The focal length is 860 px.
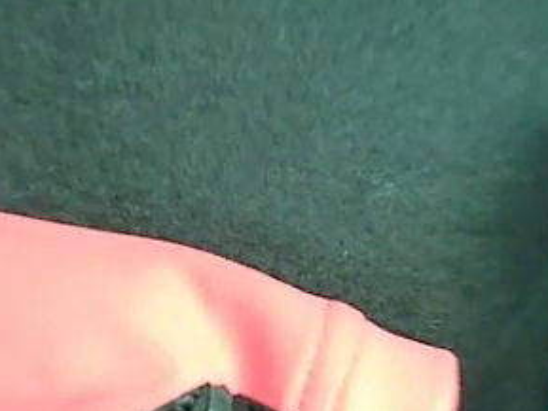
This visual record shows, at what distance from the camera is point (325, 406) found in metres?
0.15

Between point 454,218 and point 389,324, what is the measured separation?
25 mm

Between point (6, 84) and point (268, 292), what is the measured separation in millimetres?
66

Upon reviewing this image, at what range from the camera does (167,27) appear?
0.17 metres

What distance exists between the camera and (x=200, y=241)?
0.17m

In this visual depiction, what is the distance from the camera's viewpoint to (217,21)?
0.564 feet

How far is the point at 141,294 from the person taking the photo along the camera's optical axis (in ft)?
0.53

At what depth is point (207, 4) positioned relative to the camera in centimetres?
17.2

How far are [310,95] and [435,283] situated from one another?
46mm

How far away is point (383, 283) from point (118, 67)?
6.8 cm

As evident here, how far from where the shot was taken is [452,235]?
176 millimetres

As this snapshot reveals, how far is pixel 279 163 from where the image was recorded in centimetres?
17.4

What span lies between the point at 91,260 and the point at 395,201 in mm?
62

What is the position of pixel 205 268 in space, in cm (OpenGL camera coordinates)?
(-1.3, -1.2, -16.5)

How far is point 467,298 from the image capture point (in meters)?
0.18

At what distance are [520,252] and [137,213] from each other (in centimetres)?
7.8

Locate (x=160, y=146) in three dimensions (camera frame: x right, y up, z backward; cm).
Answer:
(-2.3, 1.2, -17.2)

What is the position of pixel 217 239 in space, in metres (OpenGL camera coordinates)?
(-0.011, -0.007, -0.173)
